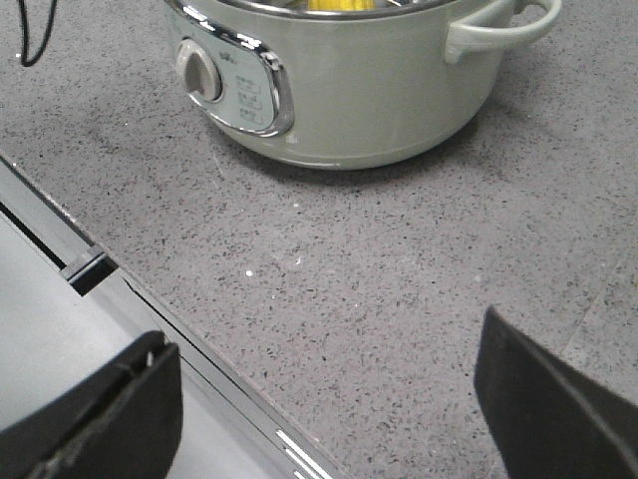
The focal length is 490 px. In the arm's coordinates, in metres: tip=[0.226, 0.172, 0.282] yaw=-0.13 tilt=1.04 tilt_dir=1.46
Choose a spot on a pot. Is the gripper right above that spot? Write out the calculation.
Pot: at (315, 89)
Spot straight below the gripper: below the image
Error right in the image: about -0.005 m
Error up in the image: about 0.191 m
Image right, in the arm's axes = (cos(yaw), sin(yaw)) = (cos(-0.13), sin(-0.13)) = (0.992, -0.130)
Image up, in the arm's axes = (-sin(yaw), cos(yaw)) = (0.130, 0.992)
Move = error right * image right + error up * image up = -0.005 * (0.992, -0.130) + 0.191 * (0.130, 0.992) = (0.020, 0.190) m
Target = tip + move = (0.226, 0.172) + (0.020, 0.190) = (0.246, 0.362) m
Length of the move = sqrt(0.020^2 + 0.190^2) = 0.191 m
Lined up (within 0.02 m)? 0.191 >= 0.02, so no
